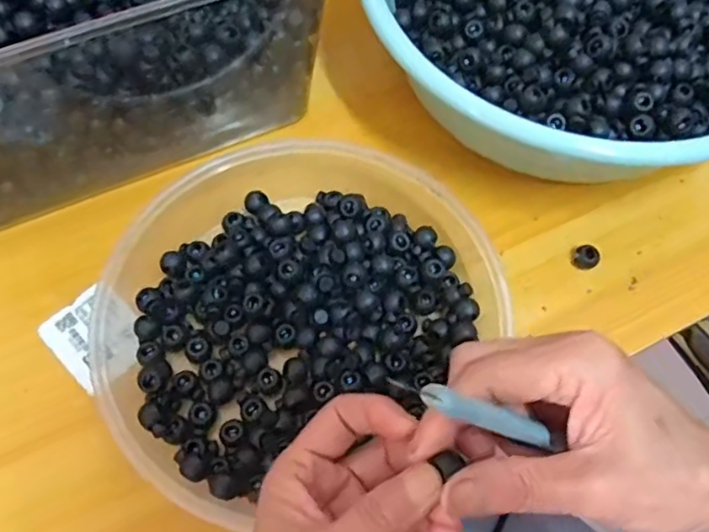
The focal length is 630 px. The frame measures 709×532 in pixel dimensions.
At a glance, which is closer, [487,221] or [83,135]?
[83,135]

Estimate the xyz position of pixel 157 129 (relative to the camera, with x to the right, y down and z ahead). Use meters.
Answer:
(-0.123, -0.085, 0.395)

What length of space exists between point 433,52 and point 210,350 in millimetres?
239

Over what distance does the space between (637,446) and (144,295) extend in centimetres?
27.6

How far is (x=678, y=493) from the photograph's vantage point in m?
0.211

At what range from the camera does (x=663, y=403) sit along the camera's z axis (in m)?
0.224

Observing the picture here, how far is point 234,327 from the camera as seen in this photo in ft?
1.230

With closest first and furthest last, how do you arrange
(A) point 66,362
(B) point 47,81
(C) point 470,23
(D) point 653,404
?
1. (D) point 653,404
2. (B) point 47,81
3. (A) point 66,362
4. (C) point 470,23

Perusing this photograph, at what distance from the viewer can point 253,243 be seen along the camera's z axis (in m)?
0.385

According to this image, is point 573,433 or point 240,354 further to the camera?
point 240,354

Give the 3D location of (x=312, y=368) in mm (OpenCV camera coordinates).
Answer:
(-24, 59, 360)

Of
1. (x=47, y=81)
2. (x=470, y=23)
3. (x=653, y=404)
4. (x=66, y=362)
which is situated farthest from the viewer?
(x=470, y=23)

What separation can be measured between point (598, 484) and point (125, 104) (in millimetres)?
312

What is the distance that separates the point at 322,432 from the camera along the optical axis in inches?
10.54

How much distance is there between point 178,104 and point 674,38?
0.311 m

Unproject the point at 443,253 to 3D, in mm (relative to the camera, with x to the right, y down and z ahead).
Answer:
(55, -7, 389)

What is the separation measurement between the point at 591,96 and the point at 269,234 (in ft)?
0.715

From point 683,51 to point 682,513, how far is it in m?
0.302

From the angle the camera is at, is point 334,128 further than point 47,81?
Yes

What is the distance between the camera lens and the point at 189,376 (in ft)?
1.185

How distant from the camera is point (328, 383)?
358 mm

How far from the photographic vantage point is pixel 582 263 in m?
0.405

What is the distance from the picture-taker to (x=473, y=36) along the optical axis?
1.394ft
